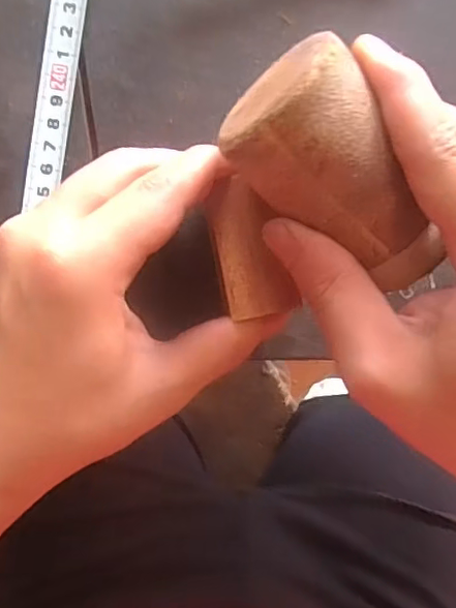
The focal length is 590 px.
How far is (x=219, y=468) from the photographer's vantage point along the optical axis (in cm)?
54.6

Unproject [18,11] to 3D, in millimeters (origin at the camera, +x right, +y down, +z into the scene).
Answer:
(-90, -126, 261)

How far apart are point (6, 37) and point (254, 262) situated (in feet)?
0.495

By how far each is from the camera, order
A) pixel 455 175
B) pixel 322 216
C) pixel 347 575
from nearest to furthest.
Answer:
1. pixel 455 175
2. pixel 322 216
3. pixel 347 575

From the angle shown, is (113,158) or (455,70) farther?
(455,70)

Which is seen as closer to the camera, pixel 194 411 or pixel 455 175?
pixel 455 175

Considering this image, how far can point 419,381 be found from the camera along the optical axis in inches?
6.89

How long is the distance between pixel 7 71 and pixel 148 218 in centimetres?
12.3

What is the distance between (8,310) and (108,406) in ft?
0.144

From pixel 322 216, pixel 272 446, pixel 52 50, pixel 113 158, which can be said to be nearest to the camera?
pixel 322 216

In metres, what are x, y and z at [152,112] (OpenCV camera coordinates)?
(-0.034, -0.085, 0.267)

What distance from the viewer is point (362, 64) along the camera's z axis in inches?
6.98

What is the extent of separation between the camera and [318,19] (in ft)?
0.885

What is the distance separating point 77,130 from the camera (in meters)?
0.265

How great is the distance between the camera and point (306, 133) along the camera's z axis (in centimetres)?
17.0

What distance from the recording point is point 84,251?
183 mm

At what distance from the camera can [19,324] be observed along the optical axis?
0.186 metres

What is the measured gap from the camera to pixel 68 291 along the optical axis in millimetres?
181

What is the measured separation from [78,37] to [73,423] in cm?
17.2

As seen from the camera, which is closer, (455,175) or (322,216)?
(455,175)

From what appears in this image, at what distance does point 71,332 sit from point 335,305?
0.083m

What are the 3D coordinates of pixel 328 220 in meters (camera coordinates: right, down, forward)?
(0.032, -0.026, 0.187)

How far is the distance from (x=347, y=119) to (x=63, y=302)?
0.100 m
